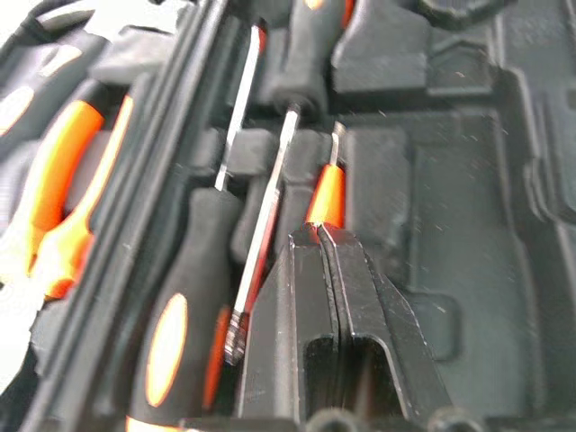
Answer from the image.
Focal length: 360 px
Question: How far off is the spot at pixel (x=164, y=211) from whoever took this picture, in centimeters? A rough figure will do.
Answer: 13 cm.

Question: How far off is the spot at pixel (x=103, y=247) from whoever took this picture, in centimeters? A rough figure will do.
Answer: 12 cm.

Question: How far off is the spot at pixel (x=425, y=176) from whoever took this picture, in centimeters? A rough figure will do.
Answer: 13 cm.

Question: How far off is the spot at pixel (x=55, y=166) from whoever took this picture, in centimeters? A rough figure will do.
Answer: 15 cm.

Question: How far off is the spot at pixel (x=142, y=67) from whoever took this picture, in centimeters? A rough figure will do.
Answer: 17 cm.

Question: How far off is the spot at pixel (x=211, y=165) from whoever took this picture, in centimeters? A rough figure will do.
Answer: 14 cm.

